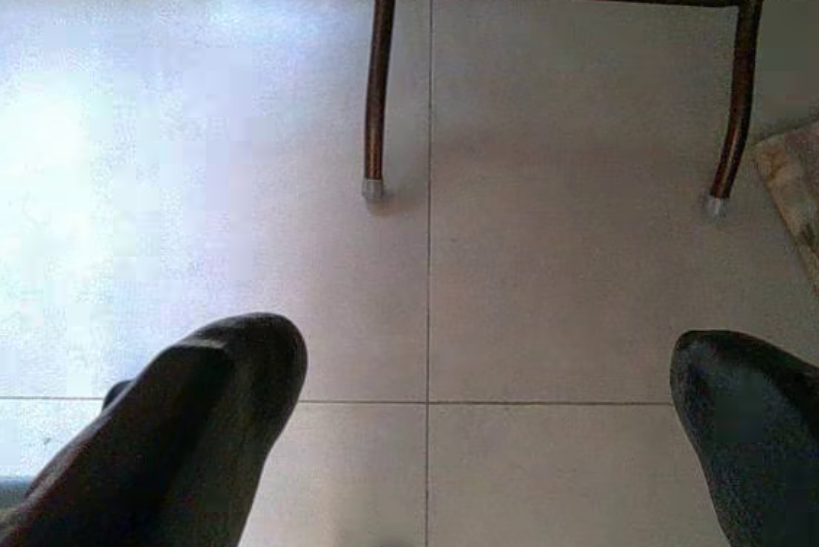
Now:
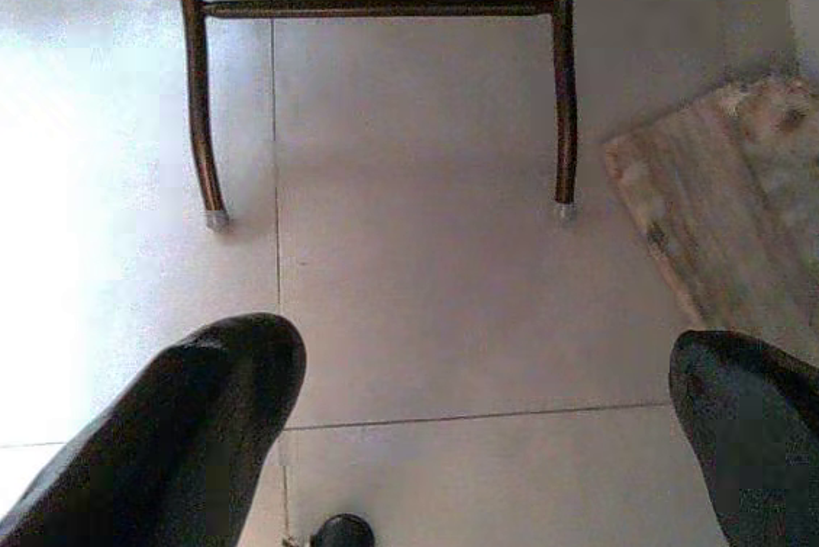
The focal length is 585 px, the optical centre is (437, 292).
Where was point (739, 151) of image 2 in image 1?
out of view
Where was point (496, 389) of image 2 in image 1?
[640, 378]
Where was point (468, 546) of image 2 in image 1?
[607, 532]
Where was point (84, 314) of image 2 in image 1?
[237, 273]
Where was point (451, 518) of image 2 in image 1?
[590, 503]
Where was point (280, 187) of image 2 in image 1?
[434, 163]
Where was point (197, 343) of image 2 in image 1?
on the gripper
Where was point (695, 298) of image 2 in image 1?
out of view
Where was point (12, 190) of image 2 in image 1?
[170, 148]
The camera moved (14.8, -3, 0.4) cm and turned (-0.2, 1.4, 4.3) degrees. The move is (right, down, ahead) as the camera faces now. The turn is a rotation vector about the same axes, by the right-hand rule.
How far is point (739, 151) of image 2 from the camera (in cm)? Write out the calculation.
In image 1: out of view, so can't triangulate
Estimated depth ≈ 67.8 cm
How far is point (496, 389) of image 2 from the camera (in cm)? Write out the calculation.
In image 1: (640, 378)
Lens distortion: small
Corrected for the turn = (640, 378) rotated by (0.2, -1.4, -4.3) degrees = (630, 360)
Disparity in x = 630 − 496 = 134 px
Pixels from centre = 630 − 437 = 193 px
Depth = (focal length × move right − pixels from centre × move ahead) ÷ disparity = (585 × 14.8 − 193 × 0.4) ÷ 134 = (8658 − 77.2) ÷ 134 = 8580.8 ÷ 134 = 64.0 cm
